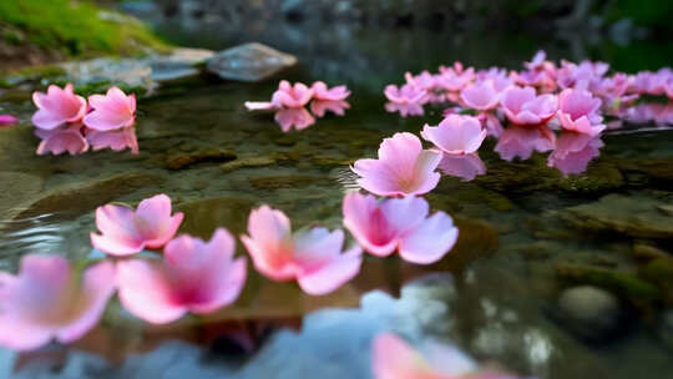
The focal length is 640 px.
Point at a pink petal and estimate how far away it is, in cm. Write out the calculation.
Position in the image: (147, 292)
Edge pixels: (120, 261), (172, 321)
Size in pixels = sqrt((172 - 120)**2 + (321 - 261)**2) = 79 px
True size ~ 3.6 cm
Depth = focal length * true size / size in pixels = 640 * 3.6 / 79 = 29.2 cm
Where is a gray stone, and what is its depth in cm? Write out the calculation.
Position in the image: (249, 62)
Edge pixels: (207, 66), (295, 59)
Size in pixels = sqrt((295 - 207)**2 + (66 - 59)**2) = 88 px
True size ~ 17.4 cm
Depth = focal length * true size / size in pixels = 640 * 17.4 / 88 = 126.5 cm
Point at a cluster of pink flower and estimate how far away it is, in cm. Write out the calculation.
Position in the image: (84, 121)
Edge pixels: (33, 119), (133, 122)
Size in pixels = sqrt((133 - 33)**2 + (122 - 119)**2) = 100 px
True size ~ 9.6 cm
Depth = focal length * true size / size in pixels = 640 * 9.6 / 100 = 61.4 cm
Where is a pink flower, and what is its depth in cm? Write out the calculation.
Position in the image: (182, 278)
Edge pixels: (120, 297), (244, 261)
Size in pixels = sqrt((244 - 120)**2 + (297 - 261)**2) = 129 px
True size ~ 6.1 cm
Depth = focal length * true size / size in pixels = 640 * 6.1 / 129 = 30.3 cm
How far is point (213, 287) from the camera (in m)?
0.297
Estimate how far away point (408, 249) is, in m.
0.331
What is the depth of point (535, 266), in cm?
34.4
